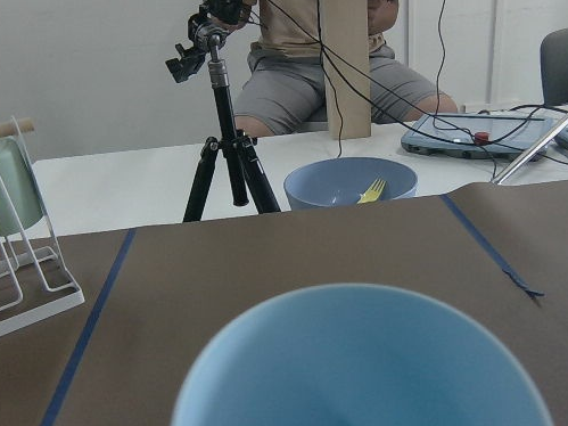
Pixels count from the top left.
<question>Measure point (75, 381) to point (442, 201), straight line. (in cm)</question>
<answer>Close to 45.9 centimetres.</answer>
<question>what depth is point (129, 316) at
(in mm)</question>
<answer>Roughly 503 millimetres.</answer>
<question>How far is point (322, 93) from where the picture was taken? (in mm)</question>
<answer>I'd say 1577 millimetres.</answer>
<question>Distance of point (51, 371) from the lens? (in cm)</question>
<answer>It's about 44.2 centimetres away.</answer>
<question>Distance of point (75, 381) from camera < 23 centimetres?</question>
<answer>No.</answer>
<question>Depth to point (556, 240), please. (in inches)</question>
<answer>Point (556, 240) sits about 21.6 inches away.</answer>
